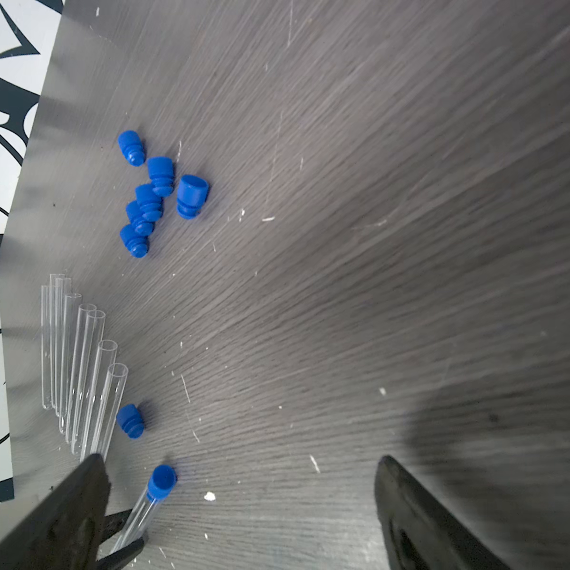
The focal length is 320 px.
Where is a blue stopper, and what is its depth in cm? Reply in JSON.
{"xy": [192, 186], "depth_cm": 17.0}
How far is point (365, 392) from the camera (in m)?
0.114
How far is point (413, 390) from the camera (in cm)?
10.2
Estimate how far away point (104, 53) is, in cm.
29.8
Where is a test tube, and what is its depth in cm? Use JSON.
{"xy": [163, 478], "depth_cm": 20.4}
